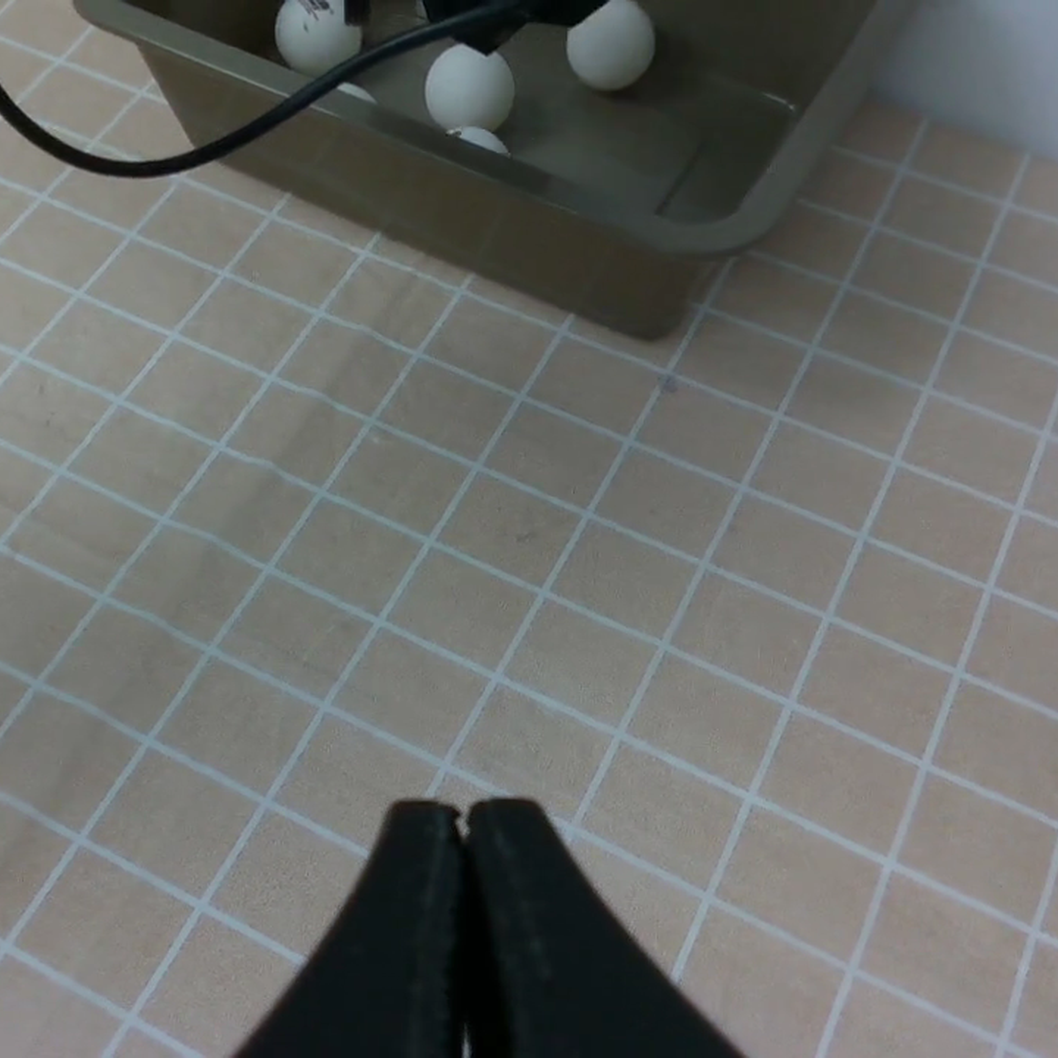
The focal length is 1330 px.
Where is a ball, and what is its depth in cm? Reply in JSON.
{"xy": [472, 83], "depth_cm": 58.4}
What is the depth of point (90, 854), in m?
0.443
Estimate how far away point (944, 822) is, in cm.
45.0
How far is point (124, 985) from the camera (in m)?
0.421
